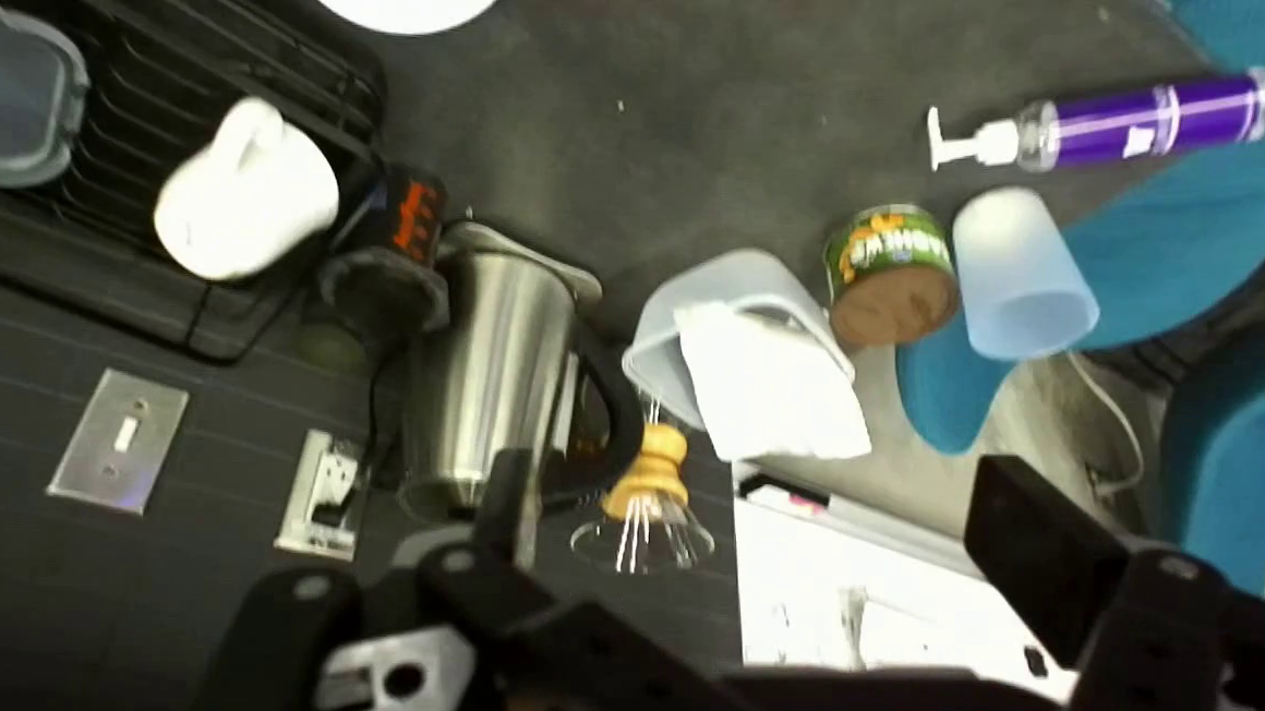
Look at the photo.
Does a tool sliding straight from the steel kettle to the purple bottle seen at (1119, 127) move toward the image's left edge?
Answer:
no
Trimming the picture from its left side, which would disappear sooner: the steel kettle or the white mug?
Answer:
the white mug
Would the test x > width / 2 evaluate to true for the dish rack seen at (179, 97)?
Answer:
no
